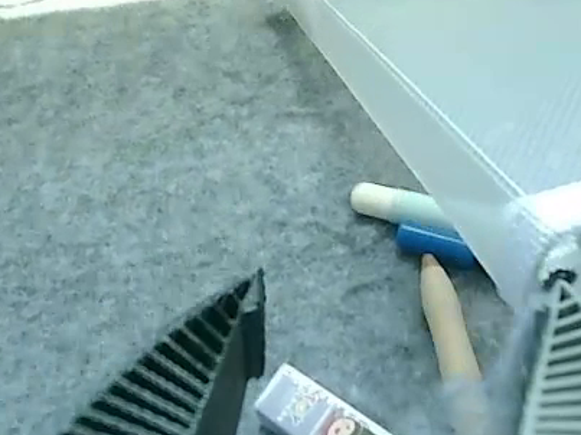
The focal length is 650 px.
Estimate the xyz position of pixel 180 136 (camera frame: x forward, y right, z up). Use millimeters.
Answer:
(260, -44, 33)

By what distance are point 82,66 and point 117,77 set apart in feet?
0.065

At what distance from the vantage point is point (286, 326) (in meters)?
0.207

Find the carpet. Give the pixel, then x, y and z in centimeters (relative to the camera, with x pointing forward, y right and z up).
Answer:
(39,177), at (25.4, -9.8, 1.6)

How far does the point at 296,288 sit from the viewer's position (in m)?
0.215

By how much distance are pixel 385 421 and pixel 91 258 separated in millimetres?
114

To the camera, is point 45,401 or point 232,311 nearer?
point 232,311

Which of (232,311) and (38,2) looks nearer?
(232,311)

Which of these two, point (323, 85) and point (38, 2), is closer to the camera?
point (323, 85)

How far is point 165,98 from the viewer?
10.78 inches

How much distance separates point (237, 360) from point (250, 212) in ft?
0.412

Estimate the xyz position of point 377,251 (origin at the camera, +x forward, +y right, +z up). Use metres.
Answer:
(0.220, 0.029, -0.011)

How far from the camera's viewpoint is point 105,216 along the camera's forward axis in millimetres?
240

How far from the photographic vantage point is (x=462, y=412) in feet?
0.594

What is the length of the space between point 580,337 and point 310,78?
19.2cm

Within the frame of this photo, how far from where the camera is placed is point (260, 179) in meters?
0.243

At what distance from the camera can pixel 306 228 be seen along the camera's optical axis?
8.99 inches

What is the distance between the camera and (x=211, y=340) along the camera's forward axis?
0.110 meters
